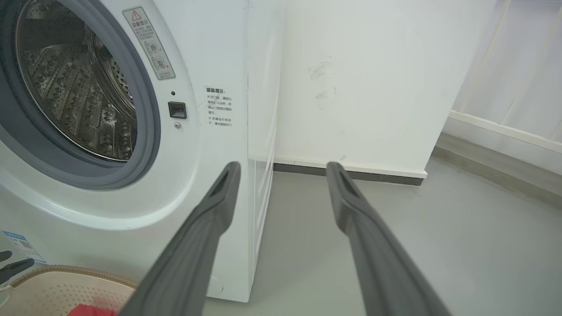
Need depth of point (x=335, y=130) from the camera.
about 91.9 centimeters
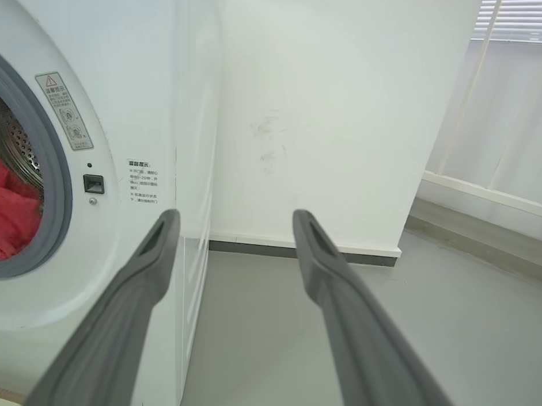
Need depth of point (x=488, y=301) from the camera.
about 103.5 centimeters
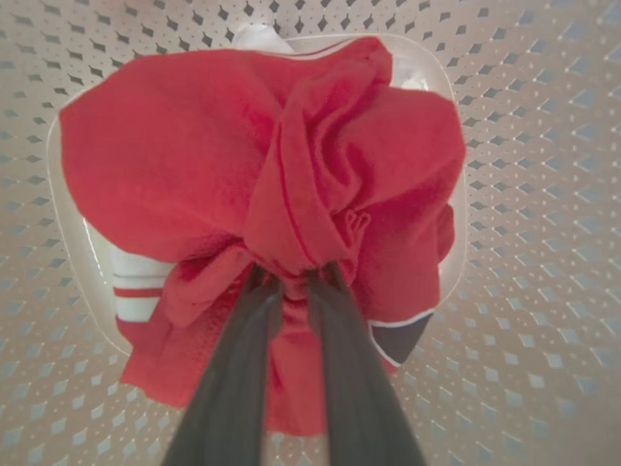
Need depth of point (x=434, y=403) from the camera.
about 16.6 centimeters
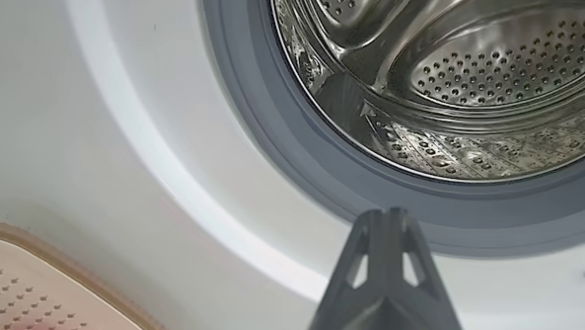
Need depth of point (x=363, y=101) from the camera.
about 71.8 centimeters
